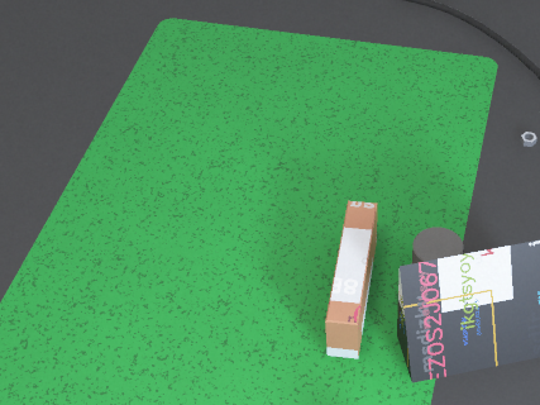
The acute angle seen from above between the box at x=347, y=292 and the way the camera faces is 16°.
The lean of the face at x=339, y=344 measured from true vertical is 0°.
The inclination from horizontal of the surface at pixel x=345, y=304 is 0°.
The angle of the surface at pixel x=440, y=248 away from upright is 90°.
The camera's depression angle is 47°.
